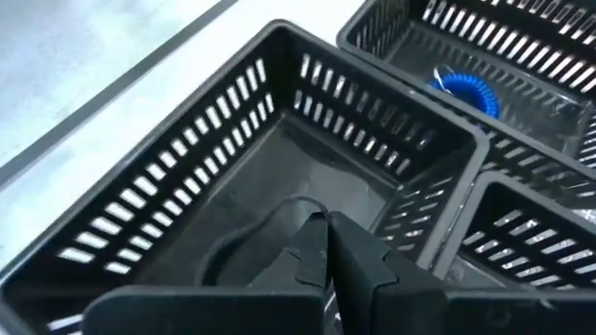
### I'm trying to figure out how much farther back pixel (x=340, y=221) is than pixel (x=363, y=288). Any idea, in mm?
28 millimeters

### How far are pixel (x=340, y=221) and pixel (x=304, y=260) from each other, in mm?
29 millimeters

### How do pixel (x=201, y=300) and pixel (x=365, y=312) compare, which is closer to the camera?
pixel (x=201, y=300)

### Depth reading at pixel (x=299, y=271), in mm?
64 millimeters

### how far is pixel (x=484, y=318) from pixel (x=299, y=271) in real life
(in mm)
36 millimeters

